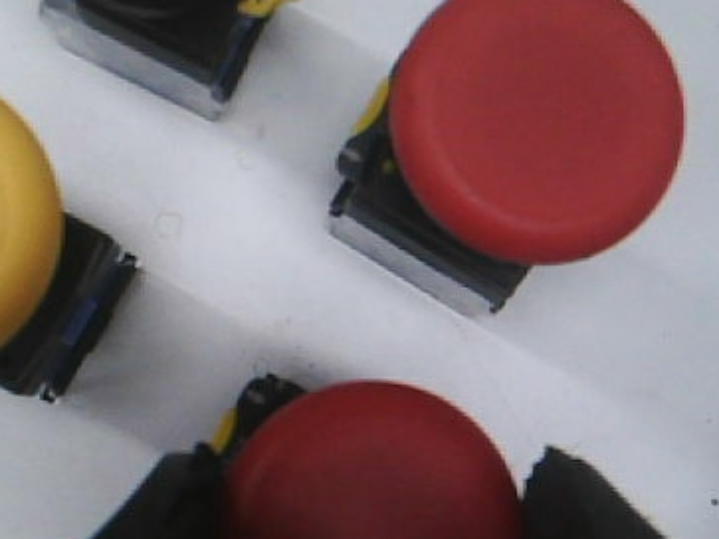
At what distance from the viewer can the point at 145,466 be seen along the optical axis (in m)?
0.185

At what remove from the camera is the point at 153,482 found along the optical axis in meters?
0.111

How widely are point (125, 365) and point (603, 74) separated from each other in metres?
0.107

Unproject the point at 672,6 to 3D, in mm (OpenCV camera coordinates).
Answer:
(67, -56, 210)

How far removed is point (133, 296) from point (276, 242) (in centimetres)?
2.9

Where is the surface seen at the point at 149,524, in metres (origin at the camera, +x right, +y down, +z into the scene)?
(-0.022, 0.026, 0.100)

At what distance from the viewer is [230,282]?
0.191m

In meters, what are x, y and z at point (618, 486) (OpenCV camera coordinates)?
(0.053, 0.044, 0.195)

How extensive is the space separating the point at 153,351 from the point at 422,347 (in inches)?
2.08

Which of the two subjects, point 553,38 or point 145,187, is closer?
point 553,38

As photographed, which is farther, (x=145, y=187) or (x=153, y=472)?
(x=145, y=187)

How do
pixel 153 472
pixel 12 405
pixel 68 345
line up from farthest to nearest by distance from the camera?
pixel 12 405
pixel 68 345
pixel 153 472

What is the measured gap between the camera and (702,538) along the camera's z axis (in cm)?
19.5

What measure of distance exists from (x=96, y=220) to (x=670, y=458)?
0.124m

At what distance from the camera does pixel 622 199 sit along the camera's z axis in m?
0.124

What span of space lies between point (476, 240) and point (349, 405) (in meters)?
0.027

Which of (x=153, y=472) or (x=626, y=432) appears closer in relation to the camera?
(x=153, y=472)

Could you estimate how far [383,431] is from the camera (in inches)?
4.63

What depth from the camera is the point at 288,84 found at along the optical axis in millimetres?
198

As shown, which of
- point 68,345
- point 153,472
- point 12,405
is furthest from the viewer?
point 12,405

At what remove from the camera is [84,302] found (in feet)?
0.510

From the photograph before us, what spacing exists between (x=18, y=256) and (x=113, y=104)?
8.7 cm

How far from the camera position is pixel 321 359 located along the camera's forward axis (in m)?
0.191
